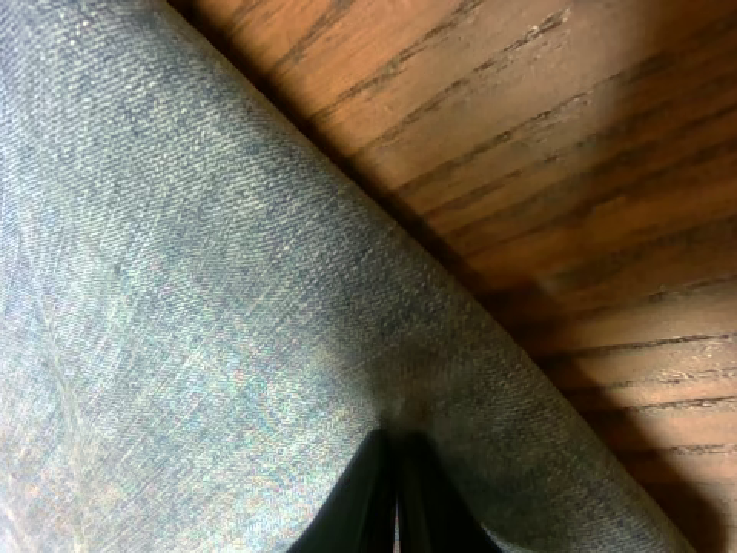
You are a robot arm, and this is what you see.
what is distance of the spot at (246, 82) to the camera
79 millimeters
What depth does the camera see the spot at (92, 397) at?
127 millimeters
Please report the distance between the lens and the spot at (690, 42).
54 millimeters
Depth of the spot at (559, 123) from the viewer?
64 millimeters
Tell me how far into the scene the spot at (177, 518) sits, measured from the camera.
137 millimeters
How far off is the spot at (610, 255) from whoever took this picture?
69 millimeters
